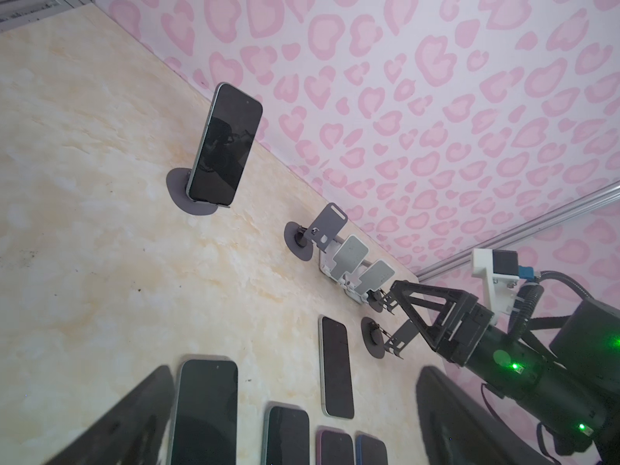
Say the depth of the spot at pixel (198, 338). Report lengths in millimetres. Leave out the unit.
308
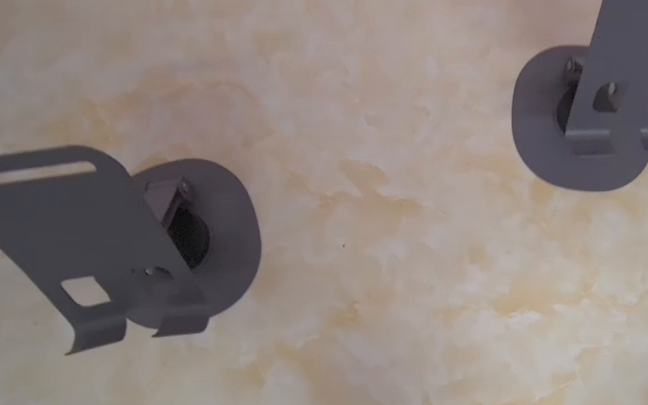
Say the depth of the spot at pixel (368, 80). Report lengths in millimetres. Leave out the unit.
277
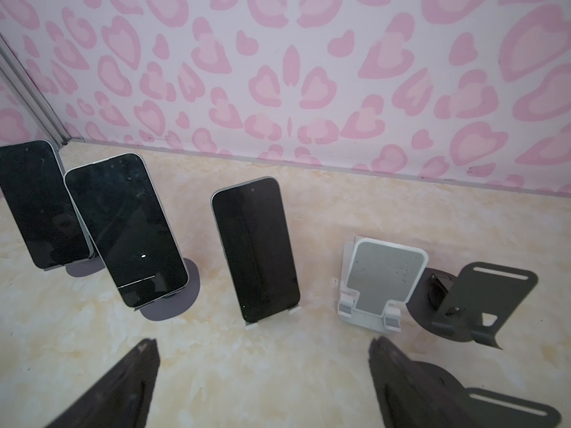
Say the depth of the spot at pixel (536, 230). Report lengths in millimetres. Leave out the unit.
387
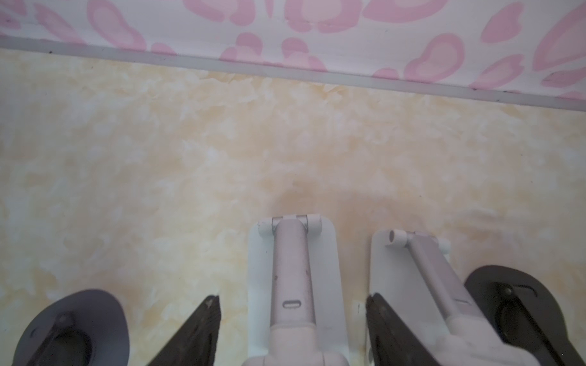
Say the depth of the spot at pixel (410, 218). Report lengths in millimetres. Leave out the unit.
203
